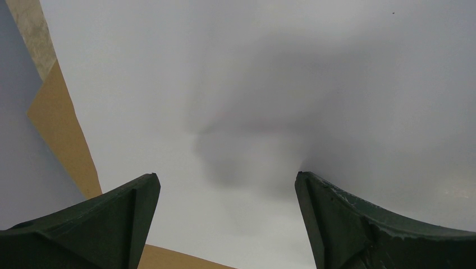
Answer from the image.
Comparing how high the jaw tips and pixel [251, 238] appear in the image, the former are higher.
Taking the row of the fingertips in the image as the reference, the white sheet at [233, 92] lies above it.
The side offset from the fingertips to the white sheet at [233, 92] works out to 3 millimeters right.
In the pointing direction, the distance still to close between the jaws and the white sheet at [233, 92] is 44 millimeters.
